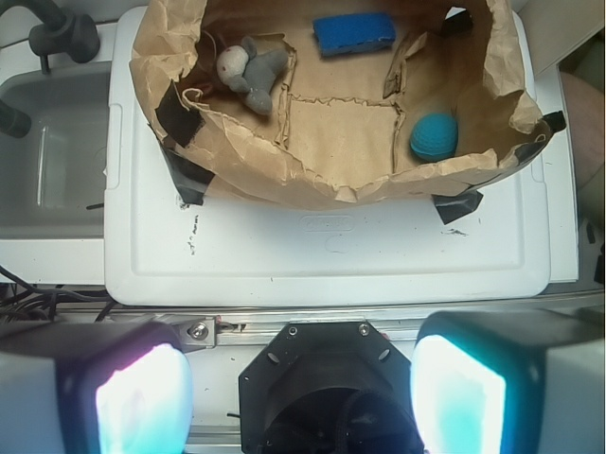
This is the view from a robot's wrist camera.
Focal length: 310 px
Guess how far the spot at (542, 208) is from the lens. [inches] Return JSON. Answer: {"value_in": 10.9}
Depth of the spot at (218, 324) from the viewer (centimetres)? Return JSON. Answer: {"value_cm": 27.3}
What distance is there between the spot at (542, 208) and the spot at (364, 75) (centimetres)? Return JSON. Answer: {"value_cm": 20.9}
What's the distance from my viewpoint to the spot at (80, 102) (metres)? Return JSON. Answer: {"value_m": 0.333}
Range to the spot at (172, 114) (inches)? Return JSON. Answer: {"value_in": 6.5}
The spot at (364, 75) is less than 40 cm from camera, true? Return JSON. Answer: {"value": true}
